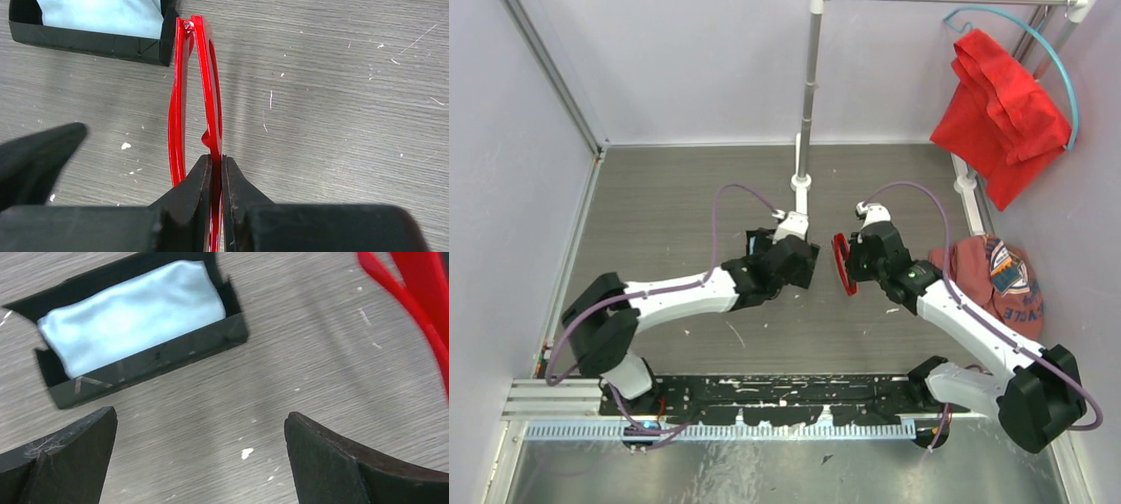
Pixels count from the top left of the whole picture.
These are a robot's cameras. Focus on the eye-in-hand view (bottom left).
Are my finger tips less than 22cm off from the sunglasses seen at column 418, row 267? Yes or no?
yes
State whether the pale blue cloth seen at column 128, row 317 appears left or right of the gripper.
left
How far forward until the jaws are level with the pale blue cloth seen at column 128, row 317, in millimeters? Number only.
113
